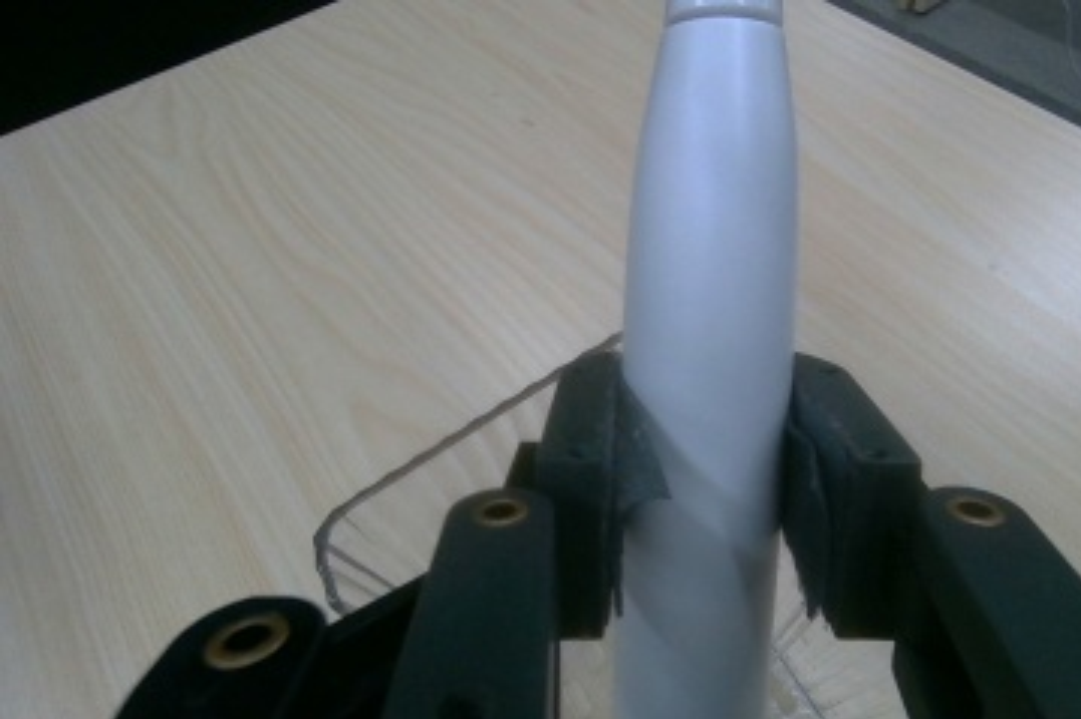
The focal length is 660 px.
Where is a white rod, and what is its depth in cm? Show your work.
Pixel: (715, 182)
Endpoints: (623, 358), (791, 364)
Span in the image = sqrt((791 - 623)**2 + (364 - 358)**2) = 168 px
Actual span ~ 2.4 cm
Distance from the camera = focal length * actual span / span in the image = 660 * 2.4 / 168 = 9.4 cm
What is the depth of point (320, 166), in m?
0.330
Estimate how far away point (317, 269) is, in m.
0.292
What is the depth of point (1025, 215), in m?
0.300
